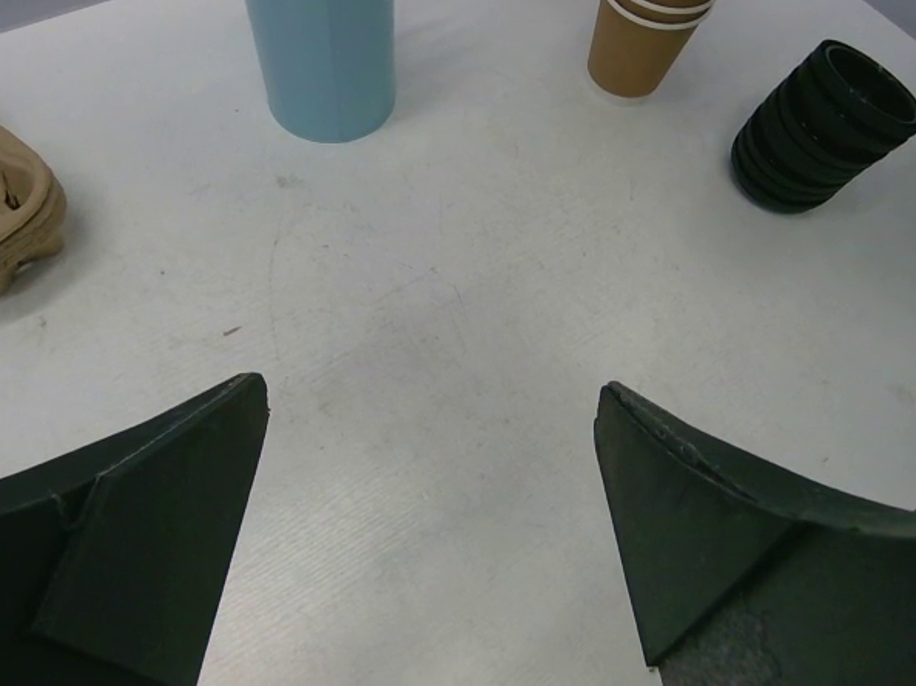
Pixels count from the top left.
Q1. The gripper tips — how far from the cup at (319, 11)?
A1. Looks like 32.2 cm.

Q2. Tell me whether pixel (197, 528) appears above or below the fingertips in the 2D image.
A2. In the 2D image, pixel (197, 528) is below the fingertips.

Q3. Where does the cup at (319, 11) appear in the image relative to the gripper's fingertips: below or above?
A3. In the image, the cup at (319, 11) is above the gripper's fingertips.

